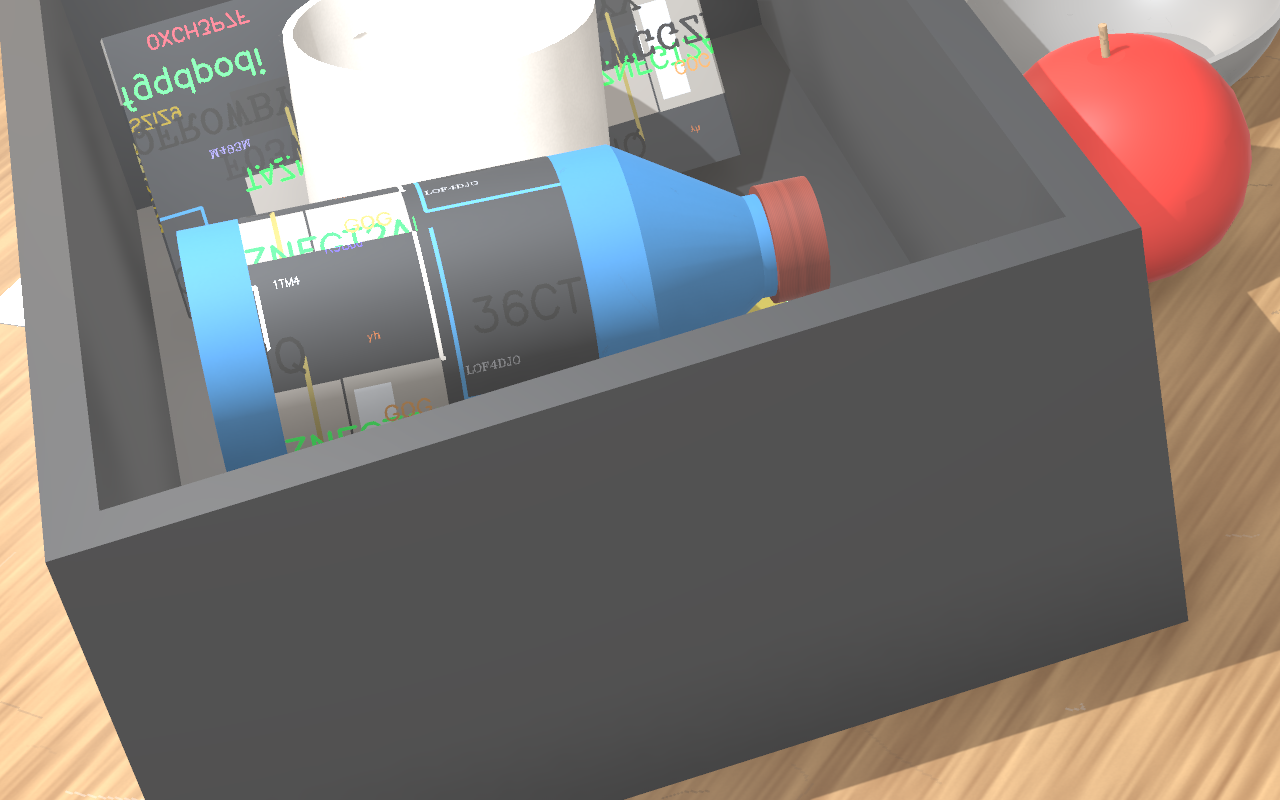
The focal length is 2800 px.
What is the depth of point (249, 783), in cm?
67.2
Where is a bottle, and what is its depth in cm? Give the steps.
Pixel: (474, 287)
Edge pixels: (199, 352), (821, 216)
Size in pixels = sqrt((821 - 199)^2 + (352 - 216)^2) = 637 px
Real size: about 15.5 cm
Distance from the camera = focal length * real size / size in pixels = 2800 * 15.5 / 637 = 68.1 cm
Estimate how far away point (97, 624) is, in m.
0.638
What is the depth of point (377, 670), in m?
0.663
